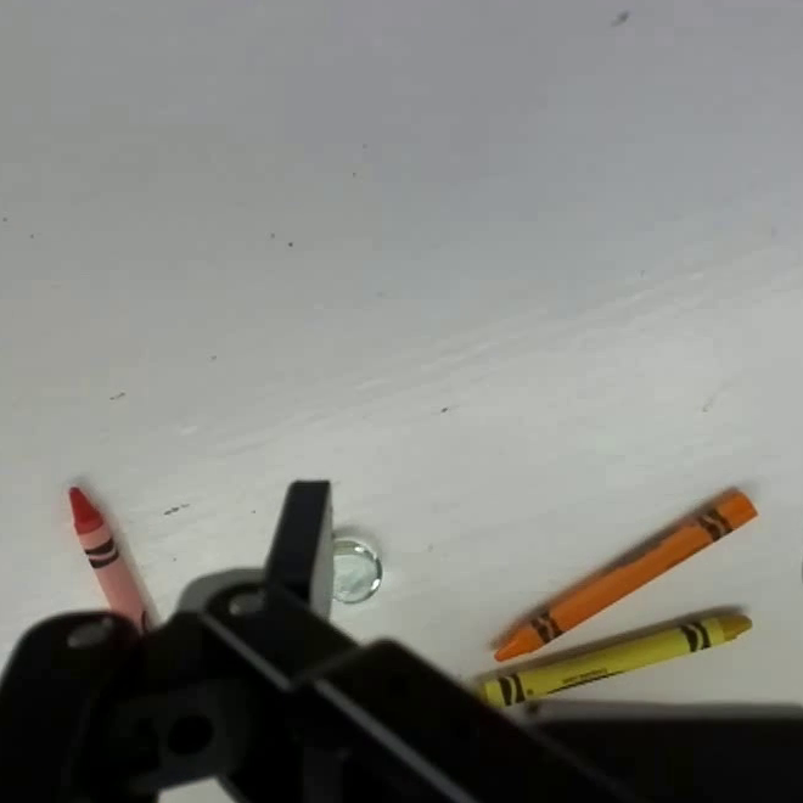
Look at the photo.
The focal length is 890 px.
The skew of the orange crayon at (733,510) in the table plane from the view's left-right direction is 35 deg.
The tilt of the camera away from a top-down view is 18 deg.
